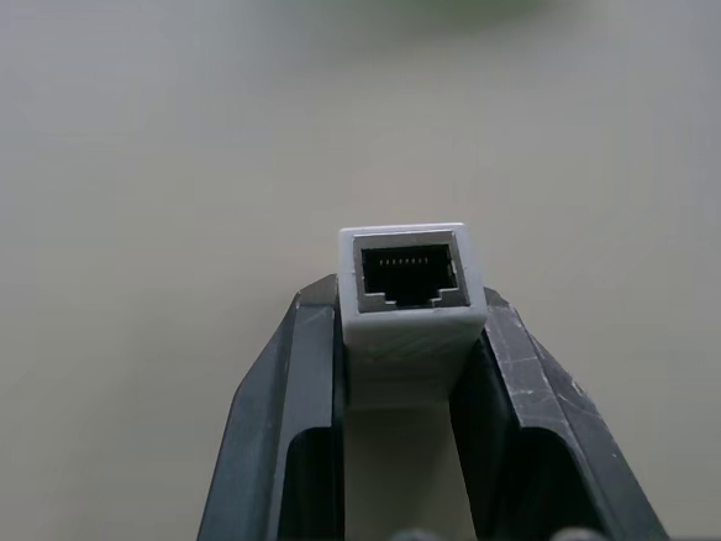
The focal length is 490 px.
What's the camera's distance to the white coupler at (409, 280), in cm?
Close to 7.9 centimetres.

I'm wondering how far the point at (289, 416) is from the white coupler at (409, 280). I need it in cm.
It comes to 2.9 centimetres.

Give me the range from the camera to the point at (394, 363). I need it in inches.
Roughly 3.0 inches.

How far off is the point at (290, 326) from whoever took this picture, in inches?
I'd say 2.9 inches.

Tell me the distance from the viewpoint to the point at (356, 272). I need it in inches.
Its depth is about 2.9 inches.

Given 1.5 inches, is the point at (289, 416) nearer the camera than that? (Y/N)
N.

